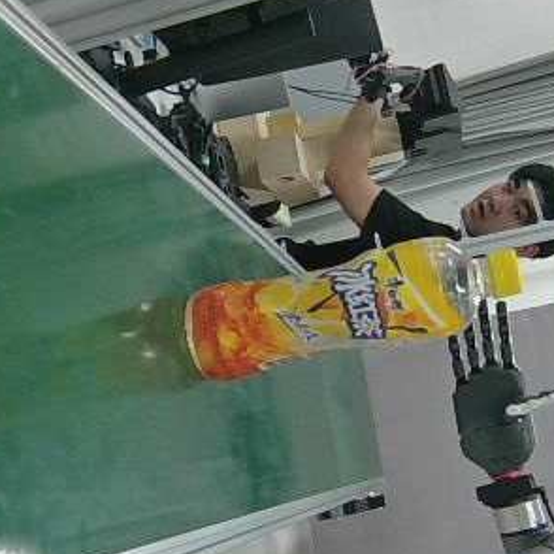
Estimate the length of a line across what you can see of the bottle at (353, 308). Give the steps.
True size ≈ 5.5 cm
Endpoints: (345, 265), (361, 344)
Size in the image = √((361 - 345)² + (344 - 265)²) = 81 px
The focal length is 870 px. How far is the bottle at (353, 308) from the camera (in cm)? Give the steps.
Depth = focal length × true size / size in the image = 870 × 5.5 / 81 = 59.1 cm
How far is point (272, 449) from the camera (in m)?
0.766
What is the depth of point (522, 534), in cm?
128.9
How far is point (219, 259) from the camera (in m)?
0.704
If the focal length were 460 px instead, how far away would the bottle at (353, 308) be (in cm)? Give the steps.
Depth = focal length × true size / size in the image = 460 × 5.5 / 81 = 31.2 cm
